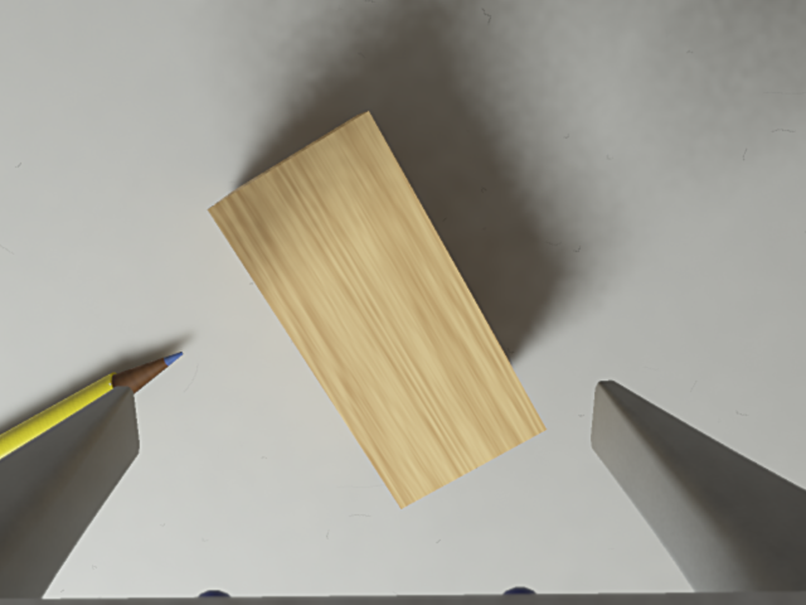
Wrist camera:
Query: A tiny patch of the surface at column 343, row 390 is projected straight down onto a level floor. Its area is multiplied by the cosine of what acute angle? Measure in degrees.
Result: ~0°
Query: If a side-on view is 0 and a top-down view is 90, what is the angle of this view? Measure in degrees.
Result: ~74°
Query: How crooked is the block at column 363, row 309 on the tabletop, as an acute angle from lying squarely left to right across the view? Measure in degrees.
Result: ~61°
